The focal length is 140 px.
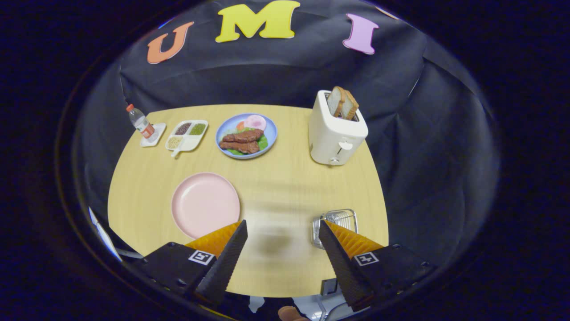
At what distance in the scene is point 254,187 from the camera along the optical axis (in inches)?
14.73

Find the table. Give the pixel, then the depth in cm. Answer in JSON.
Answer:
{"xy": [285, 178], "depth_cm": 40.2}

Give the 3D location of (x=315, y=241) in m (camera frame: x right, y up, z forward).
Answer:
(0.061, -0.210, 0.282)

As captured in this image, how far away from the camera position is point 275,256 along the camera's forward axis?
0.27 meters

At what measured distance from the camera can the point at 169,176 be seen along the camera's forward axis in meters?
0.33

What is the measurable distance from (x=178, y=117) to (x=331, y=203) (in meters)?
0.74

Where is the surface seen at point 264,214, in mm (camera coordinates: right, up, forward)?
(-62, -147, 336)

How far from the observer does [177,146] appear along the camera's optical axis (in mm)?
388

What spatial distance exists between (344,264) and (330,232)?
0.05m

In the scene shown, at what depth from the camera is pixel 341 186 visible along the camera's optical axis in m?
0.41

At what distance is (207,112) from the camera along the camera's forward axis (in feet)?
1.73

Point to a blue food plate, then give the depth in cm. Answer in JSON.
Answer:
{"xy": [246, 135], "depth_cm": 41.9}

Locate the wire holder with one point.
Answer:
[338,220]

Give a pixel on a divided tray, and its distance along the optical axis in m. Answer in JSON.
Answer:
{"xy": [187, 134], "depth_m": 0.419}

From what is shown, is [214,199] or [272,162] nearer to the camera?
[214,199]

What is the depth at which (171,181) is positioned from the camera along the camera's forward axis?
1.074ft

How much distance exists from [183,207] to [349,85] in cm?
88.1

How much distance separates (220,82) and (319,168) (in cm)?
63.1

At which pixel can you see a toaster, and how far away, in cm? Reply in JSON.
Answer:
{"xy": [336, 133], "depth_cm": 31.0}

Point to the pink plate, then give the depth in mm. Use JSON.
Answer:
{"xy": [205, 204], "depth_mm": 314}

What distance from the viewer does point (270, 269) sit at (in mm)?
248

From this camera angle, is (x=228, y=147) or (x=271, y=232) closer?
(x=271, y=232)

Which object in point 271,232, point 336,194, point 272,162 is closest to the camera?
point 271,232
